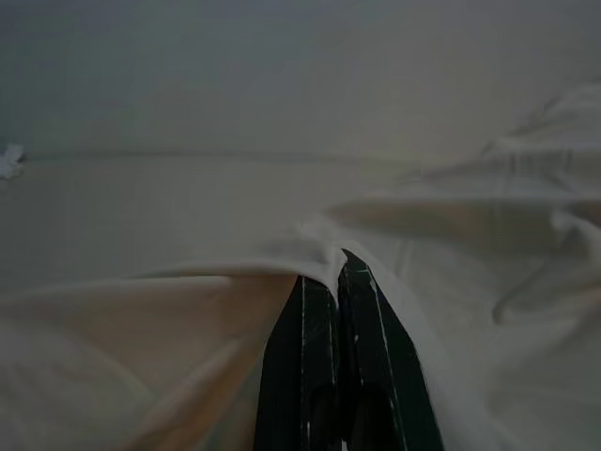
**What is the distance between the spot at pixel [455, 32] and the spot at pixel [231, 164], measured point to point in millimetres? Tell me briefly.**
~576 mm

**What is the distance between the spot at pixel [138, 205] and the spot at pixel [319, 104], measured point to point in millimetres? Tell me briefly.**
~452 mm

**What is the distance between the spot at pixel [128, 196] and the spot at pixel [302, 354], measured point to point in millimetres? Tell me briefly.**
~830 mm

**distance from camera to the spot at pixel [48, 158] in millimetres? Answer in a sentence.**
The depth is 848 mm.

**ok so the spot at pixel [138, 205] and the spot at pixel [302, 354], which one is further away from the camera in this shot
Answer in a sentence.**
It's the spot at pixel [138, 205].

